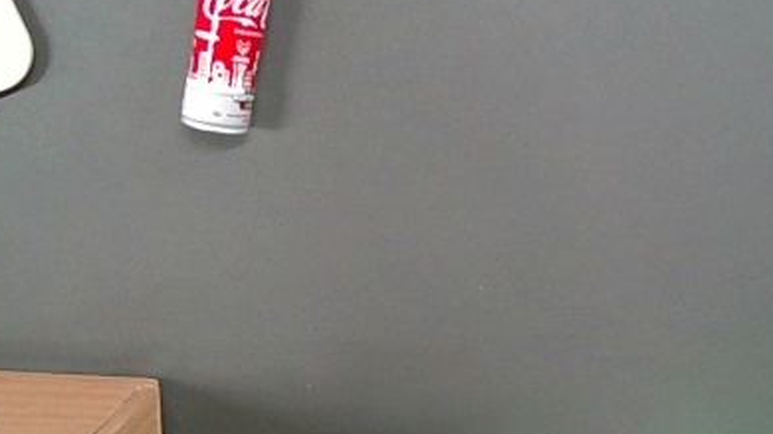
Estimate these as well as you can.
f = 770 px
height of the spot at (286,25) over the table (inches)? Its height is 0.0 inches.
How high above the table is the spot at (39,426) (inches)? Its height is 3.4 inches.
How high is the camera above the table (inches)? It's 24.6 inches up.
